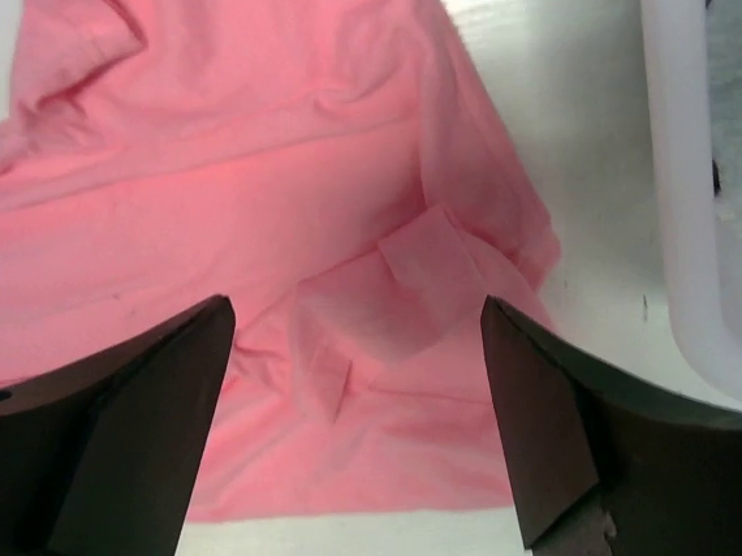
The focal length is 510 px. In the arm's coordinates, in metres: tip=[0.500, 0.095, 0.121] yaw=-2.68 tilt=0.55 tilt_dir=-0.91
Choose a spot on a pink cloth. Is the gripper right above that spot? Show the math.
Pink cloth: at (254, 119)
Where the gripper would land: (391, 211)
Error right in the image ≈ -0.066 m
Error up in the image ≈ 0.043 m
Image right, in the arm's axes = (cos(yaw), sin(yaw)) = (cos(-2.68), sin(-2.68)) = (-0.895, -0.445)
Image up, in the arm's axes = (-sin(yaw), cos(yaw)) = (0.445, -0.895)
Move = error right × image right + error up × image up = -0.066 × (-0.895, -0.445) + 0.043 × (0.445, -0.895) = (0.078, -0.009) m
Target = tip + move = (0.500, 0.095) + (0.078, -0.009) = (0.578, 0.086) m
Distance to move = √(0.078² + (-0.009)²) = 0.079 m
Lined up (within 0.02 m)? 0.079 ≥ 0.02, so no
